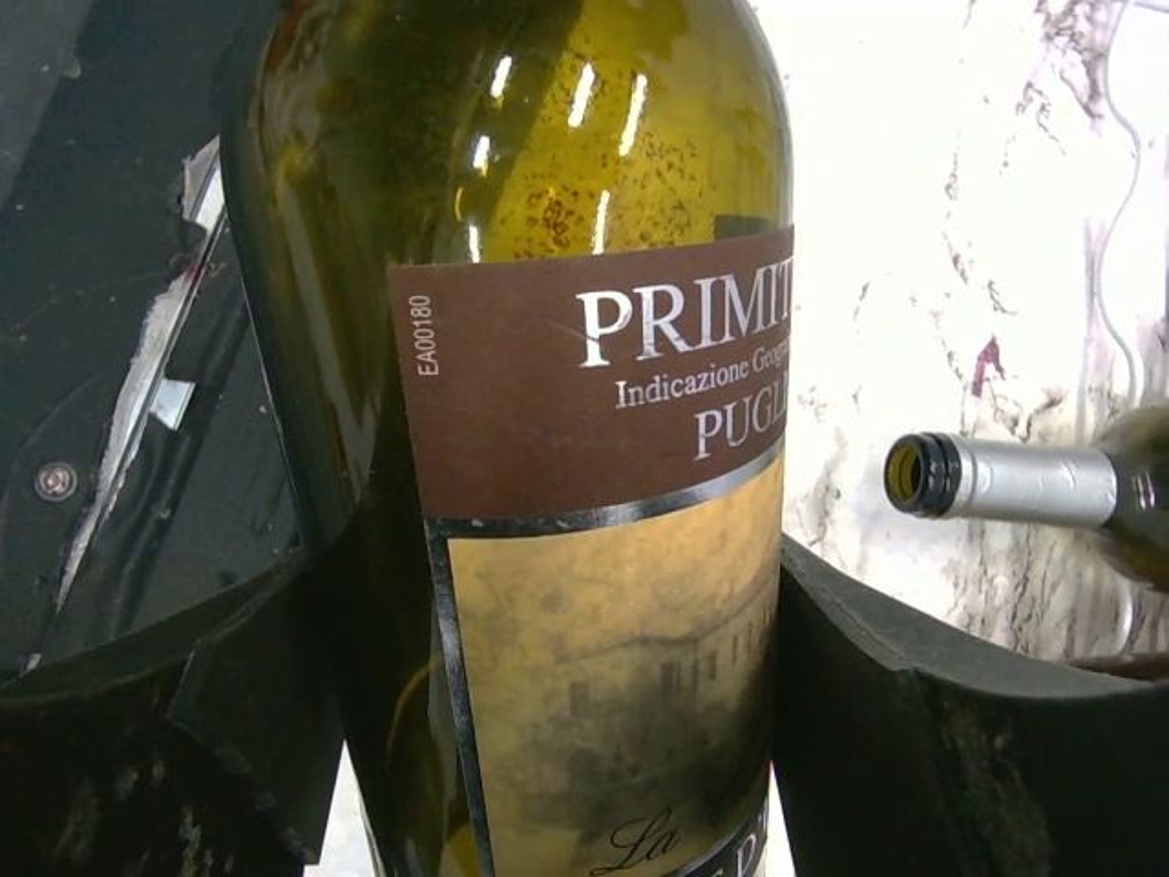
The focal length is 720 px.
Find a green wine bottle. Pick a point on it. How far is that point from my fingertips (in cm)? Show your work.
Where the fingertips would meet: at (562, 537), depth ≈ 14.9 cm
Green wine bottle: at (508, 209), depth ≈ 6.8 cm
Forward = object depth - fingertip depth = 6.8 - 14.9 = -8.1 cm
Right of the fingertips ≈ -0.2 cm
Down from the fingertips ≈ -4.2 cm
Total distance = √(forward² + right² + down²) = √((-8.1)² + (-0.2)² + (-4.2)²) = 9.1 cm
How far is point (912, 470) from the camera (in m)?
0.235
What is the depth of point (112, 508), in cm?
23.2
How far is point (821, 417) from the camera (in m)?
0.279
